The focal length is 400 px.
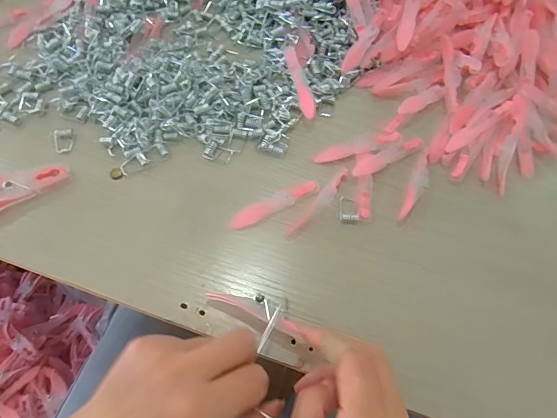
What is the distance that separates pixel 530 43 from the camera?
1.283 feet

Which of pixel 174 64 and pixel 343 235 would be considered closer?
pixel 343 235

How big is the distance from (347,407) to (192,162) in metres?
0.227

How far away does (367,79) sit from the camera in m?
0.391

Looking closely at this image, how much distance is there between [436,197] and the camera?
336 mm

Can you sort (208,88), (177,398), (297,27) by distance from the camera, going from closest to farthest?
(177,398), (208,88), (297,27)

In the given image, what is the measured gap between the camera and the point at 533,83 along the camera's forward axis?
393 millimetres

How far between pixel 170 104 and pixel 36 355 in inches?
20.04

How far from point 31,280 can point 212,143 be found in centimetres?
57.0

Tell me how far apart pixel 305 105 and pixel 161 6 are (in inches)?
7.65

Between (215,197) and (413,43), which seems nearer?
(215,197)

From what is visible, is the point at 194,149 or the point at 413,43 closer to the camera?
the point at 194,149

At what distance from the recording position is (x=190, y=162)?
0.343m

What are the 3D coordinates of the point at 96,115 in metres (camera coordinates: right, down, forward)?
(-0.160, -0.082, 0.348)

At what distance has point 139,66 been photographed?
0.358 meters

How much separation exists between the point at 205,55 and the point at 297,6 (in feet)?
0.343

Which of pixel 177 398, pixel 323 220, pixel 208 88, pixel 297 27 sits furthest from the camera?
pixel 297 27

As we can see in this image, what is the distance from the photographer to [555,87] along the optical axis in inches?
15.45

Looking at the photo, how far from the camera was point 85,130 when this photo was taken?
0.348 m

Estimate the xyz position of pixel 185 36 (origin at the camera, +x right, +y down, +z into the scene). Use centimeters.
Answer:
(-9.3, -17.3, 39.9)

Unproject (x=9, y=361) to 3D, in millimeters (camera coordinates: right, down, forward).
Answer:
(-404, 228, 595)

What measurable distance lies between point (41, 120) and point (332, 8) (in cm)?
29.9

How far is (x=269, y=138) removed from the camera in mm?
352
